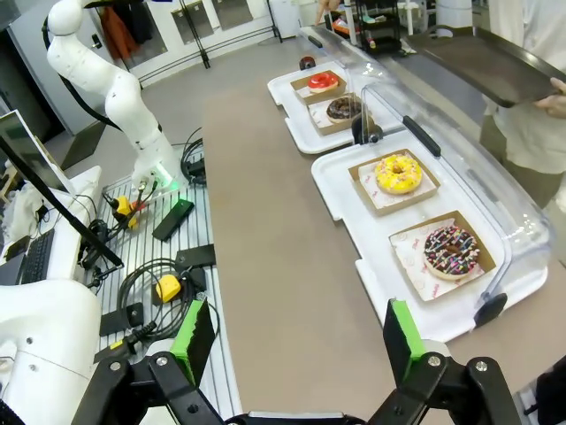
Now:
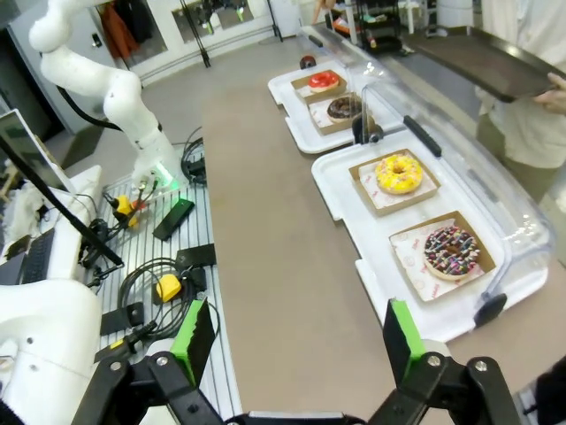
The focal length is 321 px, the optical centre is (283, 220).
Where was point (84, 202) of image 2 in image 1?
[83, 203]
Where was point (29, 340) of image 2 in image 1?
[29, 340]
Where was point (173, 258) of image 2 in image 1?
[173, 259]
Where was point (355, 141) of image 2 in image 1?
[355, 141]
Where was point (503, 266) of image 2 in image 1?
[503, 266]
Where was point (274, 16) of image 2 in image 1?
[274, 17]
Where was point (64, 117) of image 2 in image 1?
[63, 118]
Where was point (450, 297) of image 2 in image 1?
[450, 296]
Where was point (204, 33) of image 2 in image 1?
[204, 34]
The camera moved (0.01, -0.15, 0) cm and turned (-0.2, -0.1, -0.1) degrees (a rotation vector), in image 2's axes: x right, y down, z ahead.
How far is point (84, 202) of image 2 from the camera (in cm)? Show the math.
In image 1: (83, 203)
Lens distortion: too large to triangulate
Depth ≈ 103.4 cm
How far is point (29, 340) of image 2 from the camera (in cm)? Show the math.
In image 1: (29, 340)
Lens distortion: too large to triangulate
Depth ≈ 28.8 cm
